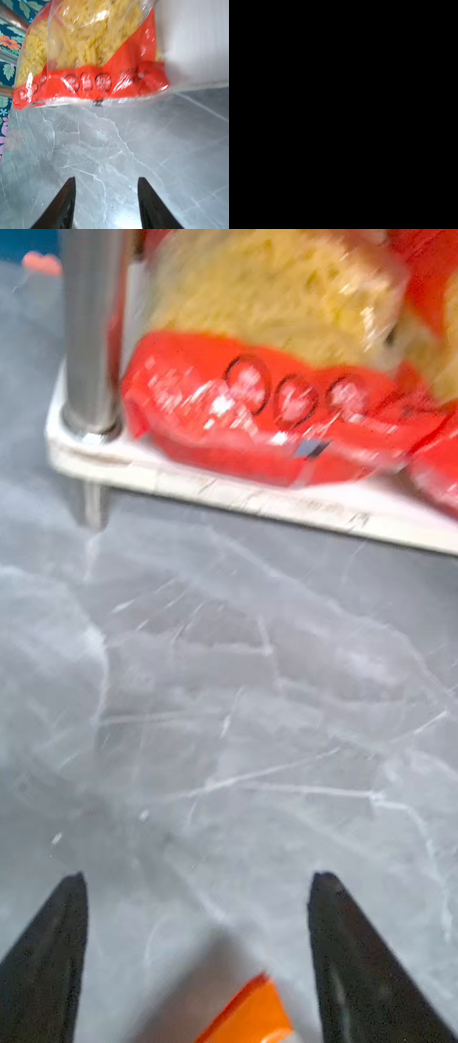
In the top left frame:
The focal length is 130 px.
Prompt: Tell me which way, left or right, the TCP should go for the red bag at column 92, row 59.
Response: Left, that's it.

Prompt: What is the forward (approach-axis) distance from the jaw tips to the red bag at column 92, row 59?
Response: 4.0 in.

